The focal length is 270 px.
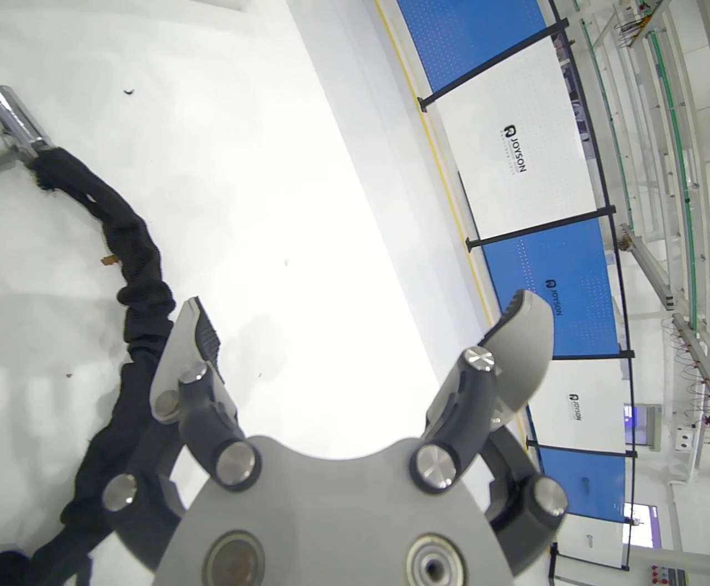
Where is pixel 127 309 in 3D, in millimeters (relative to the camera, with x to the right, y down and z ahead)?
(-132, 16, 159)

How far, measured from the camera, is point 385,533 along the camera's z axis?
4.8 centimetres

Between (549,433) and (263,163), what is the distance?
4.358 m

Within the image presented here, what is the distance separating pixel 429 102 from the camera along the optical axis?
2.298 m

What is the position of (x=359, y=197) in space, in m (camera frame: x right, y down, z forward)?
(0.019, -0.119, 0.372)

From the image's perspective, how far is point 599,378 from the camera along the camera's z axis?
251.6 cm

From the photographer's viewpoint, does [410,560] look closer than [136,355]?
Yes

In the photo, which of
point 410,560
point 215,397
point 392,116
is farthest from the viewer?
point 392,116

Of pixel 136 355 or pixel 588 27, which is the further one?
pixel 588 27

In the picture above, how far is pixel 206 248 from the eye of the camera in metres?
0.210

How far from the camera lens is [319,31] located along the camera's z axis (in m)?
1.396

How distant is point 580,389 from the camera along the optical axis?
2.677m

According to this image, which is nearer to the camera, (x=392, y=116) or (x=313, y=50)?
(x=313, y=50)

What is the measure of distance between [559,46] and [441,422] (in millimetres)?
2790

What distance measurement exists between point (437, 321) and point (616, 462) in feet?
10.572

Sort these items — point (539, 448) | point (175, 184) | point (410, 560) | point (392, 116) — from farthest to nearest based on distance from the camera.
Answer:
point (539, 448) > point (392, 116) > point (175, 184) > point (410, 560)

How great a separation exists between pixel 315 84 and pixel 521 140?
244.3cm

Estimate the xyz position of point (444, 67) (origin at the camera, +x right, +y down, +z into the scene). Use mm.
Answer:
(847, -1819, 2135)

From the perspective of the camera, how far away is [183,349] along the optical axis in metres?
0.094

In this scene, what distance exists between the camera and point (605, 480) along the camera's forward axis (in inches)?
112.07

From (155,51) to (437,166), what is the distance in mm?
2498

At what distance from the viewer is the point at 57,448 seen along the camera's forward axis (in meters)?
0.131

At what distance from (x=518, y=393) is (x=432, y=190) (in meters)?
2.317
